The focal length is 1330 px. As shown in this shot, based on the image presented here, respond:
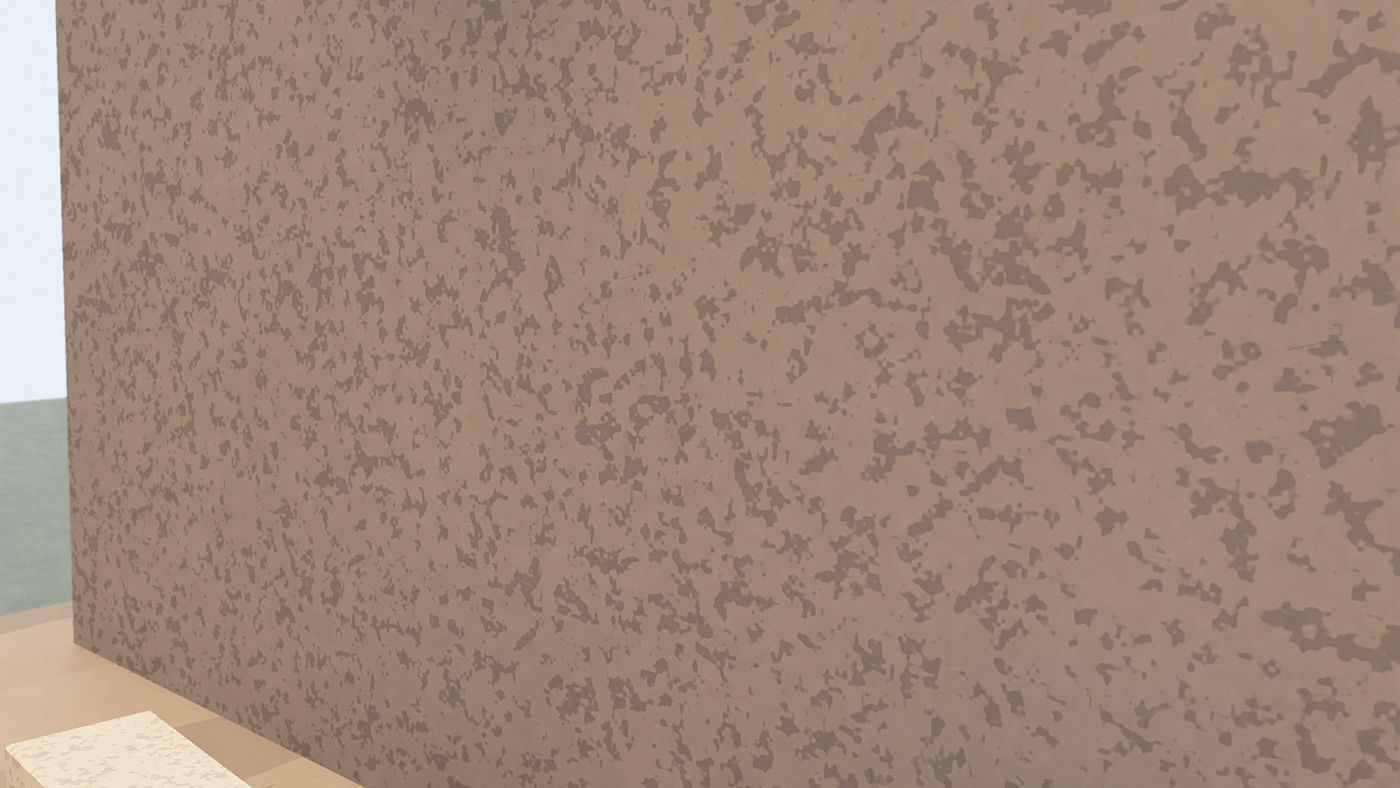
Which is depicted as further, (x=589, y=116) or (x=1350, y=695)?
(x=589, y=116)

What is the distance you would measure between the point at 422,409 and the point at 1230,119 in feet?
0.546

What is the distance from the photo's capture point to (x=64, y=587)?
253.0 cm

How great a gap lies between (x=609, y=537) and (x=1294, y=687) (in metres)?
0.118

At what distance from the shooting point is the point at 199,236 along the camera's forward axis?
1.040 feet

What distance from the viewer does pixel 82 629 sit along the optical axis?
372 millimetres

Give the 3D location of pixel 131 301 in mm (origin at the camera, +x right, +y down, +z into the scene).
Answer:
(-146, -24, 339)

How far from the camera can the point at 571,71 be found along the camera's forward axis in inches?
9.36

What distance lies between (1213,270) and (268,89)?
210 millimetres

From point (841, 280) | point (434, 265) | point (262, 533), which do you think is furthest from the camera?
point (262, 533)

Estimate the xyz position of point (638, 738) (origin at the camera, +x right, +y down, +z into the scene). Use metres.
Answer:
(-0.011, 0.063, 0.243)

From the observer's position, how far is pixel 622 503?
24.0 centimetres

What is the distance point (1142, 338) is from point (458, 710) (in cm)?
16.3

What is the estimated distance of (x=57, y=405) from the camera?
4367 millimetres

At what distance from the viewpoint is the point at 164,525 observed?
34.0 centimetres

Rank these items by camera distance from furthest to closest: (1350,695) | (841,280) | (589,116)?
(589,116)
(841,280)
(1350,695)

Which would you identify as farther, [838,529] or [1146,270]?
[838,529]

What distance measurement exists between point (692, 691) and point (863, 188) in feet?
0.306

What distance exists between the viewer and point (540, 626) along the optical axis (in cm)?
25.6

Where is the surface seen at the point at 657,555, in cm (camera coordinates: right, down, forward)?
(-0.8, 2.9, 23.6)

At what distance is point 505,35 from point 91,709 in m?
0.205

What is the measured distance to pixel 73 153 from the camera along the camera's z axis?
351mm
